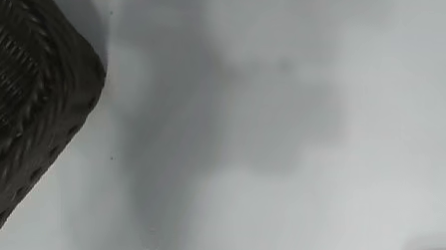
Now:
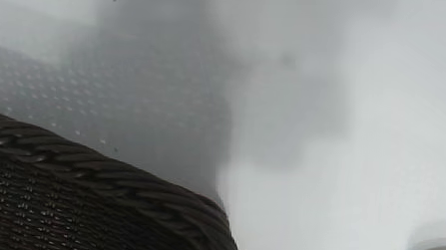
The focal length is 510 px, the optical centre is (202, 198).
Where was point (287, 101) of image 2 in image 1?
[284, 111]
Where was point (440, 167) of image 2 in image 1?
[435, 178]
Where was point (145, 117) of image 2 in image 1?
[144, 125]
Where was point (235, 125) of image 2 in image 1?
[233, 134]
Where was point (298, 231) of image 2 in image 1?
[294, 240]
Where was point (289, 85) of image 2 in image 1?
[286, 95]
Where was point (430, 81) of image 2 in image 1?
[425, 92]
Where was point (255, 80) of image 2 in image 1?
[253, 90]
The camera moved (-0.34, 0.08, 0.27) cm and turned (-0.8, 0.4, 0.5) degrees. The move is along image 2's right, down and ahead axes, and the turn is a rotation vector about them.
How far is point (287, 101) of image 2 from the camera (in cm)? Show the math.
In image 1: (284, 111)
Lens distortion: small
With the camera's turn undone = (284, 111) rotated by (0.8, -0.4, -0.5) degrees = (280, 103)
Parallax in x = 280 - 287 = -7 px, too small to triangulate
Depth by eye ≈ 27.4 cm
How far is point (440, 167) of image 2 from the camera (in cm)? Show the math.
In image 1: (435, 178)
Lens distortion: small
With the camera's turn undone = (435, 178) rotated by (0.8, -0.4, -0.5) degrees = (431, 169)
Parallax in x = 431 - 440 = -9 px, too small to triangulate
Depth by eye ≈ 25.3 cm
